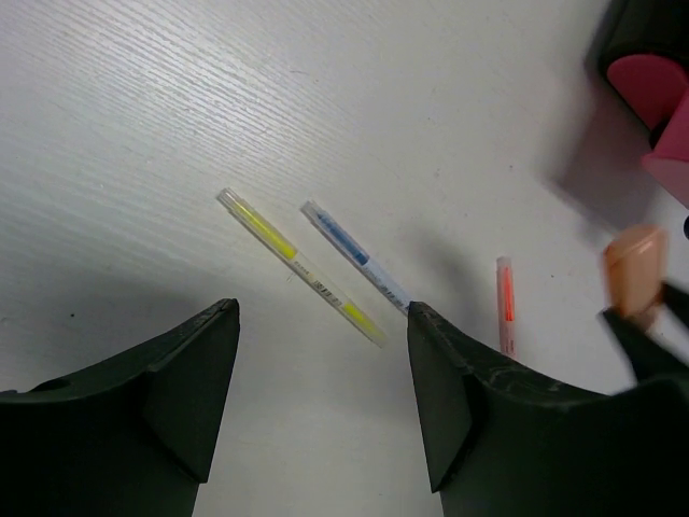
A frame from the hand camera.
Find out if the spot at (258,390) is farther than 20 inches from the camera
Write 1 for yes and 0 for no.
0

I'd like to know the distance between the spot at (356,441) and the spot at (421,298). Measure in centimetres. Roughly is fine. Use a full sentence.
The distance from the spot at (356,441) to the spot at (421,298) is 11 centimetres.

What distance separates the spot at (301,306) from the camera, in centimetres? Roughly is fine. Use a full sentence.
The spot at (301,306) appears at a camera distance of 26 centimetres.

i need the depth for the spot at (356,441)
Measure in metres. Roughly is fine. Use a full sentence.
The distance from the camera to the spot at (356,441) is 0.31 metres.

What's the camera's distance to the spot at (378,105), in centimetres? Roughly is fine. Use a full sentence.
The estimated depth of the spot at (378,105) from the camera is 26 centimetres.

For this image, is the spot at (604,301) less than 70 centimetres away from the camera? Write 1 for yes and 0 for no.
1

